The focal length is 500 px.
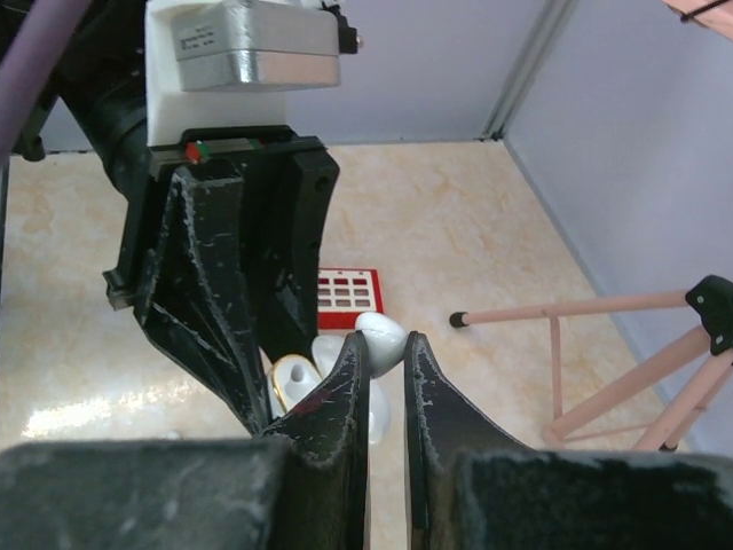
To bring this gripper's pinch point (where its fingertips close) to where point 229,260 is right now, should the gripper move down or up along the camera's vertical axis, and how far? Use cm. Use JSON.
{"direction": "up", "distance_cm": 2.7}

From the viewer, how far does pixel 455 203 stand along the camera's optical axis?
73.4cm

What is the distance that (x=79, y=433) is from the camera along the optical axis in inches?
17.99

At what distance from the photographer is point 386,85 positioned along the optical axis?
2.497 feet

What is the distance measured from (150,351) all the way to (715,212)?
0.646 meters

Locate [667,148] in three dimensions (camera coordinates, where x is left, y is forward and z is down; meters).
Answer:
(-0.381, 0.595, -0.160)

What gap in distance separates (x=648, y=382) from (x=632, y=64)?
45.0cm

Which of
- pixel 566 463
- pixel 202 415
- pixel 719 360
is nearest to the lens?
pixel 566 463

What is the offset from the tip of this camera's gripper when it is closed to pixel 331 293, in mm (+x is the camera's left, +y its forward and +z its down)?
(46, 409, 0)

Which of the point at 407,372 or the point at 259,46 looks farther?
the point at 259,46

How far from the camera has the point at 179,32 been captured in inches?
6.35

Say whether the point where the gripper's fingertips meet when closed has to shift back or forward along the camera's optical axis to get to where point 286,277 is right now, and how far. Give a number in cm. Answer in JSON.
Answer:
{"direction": "forward", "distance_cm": 8.1}

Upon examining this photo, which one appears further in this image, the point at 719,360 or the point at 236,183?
the point at 719,360

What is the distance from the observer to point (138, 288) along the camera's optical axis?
22.8 cm

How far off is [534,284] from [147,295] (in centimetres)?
56.2

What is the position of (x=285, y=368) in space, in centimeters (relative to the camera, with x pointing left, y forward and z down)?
(3.5, 21.9, 4.1)

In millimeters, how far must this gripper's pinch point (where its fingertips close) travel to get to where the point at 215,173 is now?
89

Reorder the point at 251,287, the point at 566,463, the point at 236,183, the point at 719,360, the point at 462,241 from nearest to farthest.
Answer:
the point at 566,463 → the point at 236,183 → the point at 251,287 → the point at 719,360 → the point at 462,241

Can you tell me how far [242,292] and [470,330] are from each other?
1.458 ft

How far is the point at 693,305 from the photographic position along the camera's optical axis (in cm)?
33.1

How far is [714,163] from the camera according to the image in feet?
1.783

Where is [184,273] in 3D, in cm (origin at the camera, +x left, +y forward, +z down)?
(7.7, 21.9, -0.1)

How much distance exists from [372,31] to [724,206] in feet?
1.640

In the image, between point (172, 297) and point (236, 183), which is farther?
point (172, 297)

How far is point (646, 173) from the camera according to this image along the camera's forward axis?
2.053 feet

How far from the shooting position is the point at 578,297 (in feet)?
2.234

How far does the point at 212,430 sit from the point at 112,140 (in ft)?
1.084
